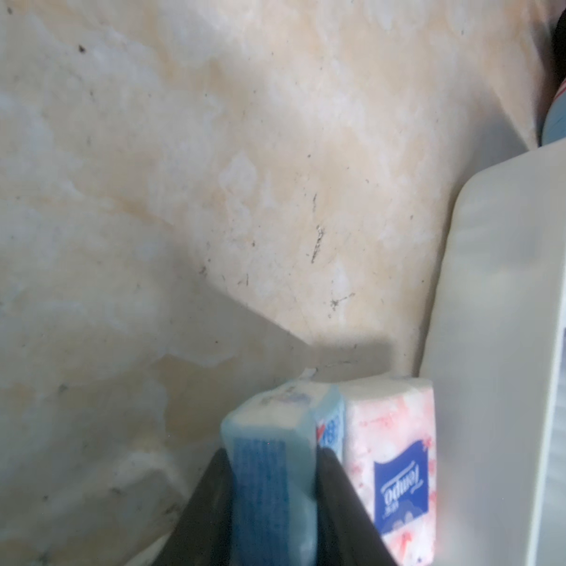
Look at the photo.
<question>For the TCP to reach the white plastic rounded tub at 546,395, what translation is needed in the TCP frame?</question>
<answer>Right 9.8 cm; up 0.2 cm; forward 2.4 cm.</answer>
